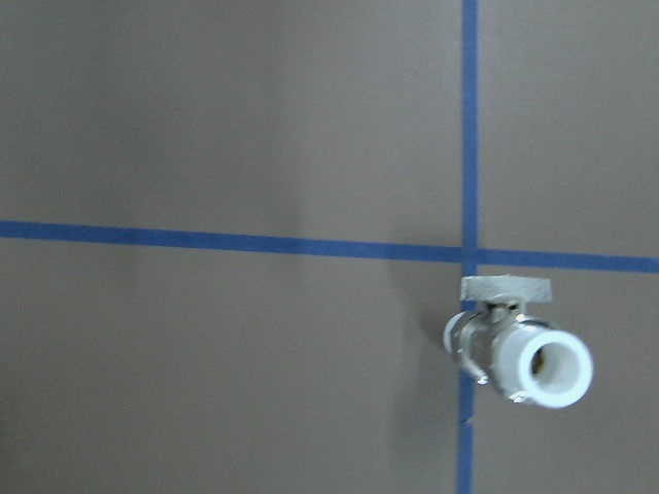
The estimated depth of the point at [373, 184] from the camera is 295 mm.
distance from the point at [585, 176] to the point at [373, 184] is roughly 136 mm
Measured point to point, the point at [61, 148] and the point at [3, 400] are 153 mm apart.
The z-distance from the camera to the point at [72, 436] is 283 mm.
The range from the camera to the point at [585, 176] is 304 mm.
